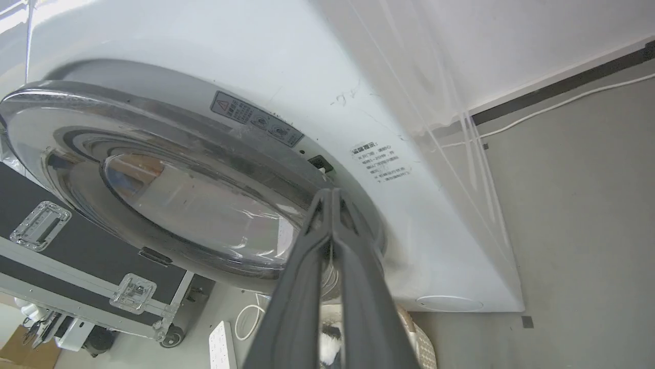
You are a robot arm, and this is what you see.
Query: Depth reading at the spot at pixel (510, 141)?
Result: 0.663 m
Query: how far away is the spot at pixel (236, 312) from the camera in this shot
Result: 1.006 m
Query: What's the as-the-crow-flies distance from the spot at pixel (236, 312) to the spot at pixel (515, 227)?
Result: 1.005 m
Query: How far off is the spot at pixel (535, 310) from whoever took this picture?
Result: 0.436 m
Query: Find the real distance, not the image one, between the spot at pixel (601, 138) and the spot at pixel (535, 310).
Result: 0.404 m
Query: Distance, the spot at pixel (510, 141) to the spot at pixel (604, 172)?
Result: 0.214 m
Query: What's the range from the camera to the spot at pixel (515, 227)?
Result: 0.537 m
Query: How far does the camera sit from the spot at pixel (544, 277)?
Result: 0.454 m
